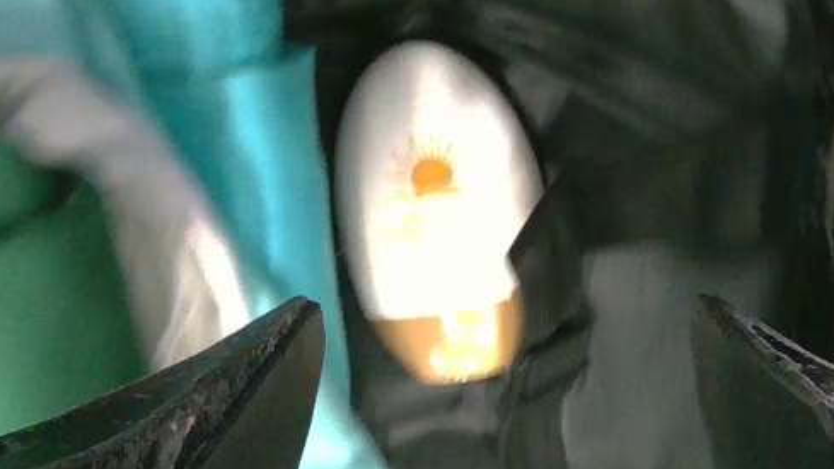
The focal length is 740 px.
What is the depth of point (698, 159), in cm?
16.7
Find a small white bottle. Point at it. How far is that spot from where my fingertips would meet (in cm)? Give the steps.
Where the fingertips would meet: pixel (506, 308), depth: about 14.9 cm
Small white bottle: pixel (430, 202), depth: about 20.9 cm
Ahead = object depth - fingertip depth = 20.9 - 14.9 = 6.0 cm
Right of the fingertips: about -2.3 cm
Down from the fingertips: about -2.2 cm
Straight-line distance = sqrt(ahead^2 + right^2 + down^2) = sqrt(6.0^2 + (-2.3)^2 + (-2.2)^2) = 6.8 cm
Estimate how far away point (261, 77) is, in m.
0.162
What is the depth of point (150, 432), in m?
0.079
